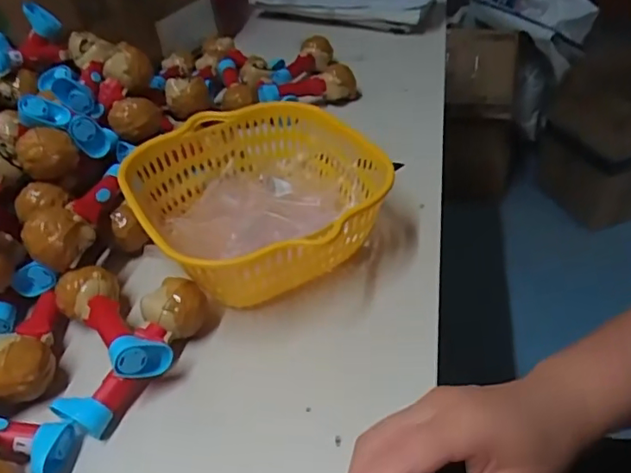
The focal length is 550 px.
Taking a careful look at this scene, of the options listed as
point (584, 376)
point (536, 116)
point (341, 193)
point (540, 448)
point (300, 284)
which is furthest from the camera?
point (536, 116)

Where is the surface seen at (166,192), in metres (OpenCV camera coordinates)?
(-0.136, -0.040, 0.507)

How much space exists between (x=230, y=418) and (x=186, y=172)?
230mm

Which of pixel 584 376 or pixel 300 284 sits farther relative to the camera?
pixel 300 284

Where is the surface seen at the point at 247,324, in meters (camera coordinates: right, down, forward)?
(-0.053, 0.069, 0.434)

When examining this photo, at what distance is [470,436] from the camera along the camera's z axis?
268 mm

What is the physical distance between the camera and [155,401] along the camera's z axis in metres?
0.387

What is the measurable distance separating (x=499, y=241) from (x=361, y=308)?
1417 millimetres

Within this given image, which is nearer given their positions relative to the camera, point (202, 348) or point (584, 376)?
point (584, 376)

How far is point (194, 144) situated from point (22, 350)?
0.232m

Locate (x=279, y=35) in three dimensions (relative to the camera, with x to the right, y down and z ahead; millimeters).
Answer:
(-61, -339, 935)

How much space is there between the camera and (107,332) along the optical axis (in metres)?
0.385

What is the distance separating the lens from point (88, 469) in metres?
0.355

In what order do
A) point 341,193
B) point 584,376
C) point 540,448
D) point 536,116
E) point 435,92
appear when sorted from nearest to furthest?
point 540,448
point 584,376
point 341,193
point 435,92
point 536,116

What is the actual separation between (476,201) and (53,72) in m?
1.339

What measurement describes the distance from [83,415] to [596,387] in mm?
312

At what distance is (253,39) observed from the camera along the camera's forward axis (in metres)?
0.961

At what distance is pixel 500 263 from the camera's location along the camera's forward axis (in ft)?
5.924

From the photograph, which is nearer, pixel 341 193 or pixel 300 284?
pixel 300 284

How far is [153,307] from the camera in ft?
1.328

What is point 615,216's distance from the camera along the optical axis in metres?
1.790

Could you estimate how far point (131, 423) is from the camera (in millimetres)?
376

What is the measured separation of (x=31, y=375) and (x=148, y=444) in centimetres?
9.0
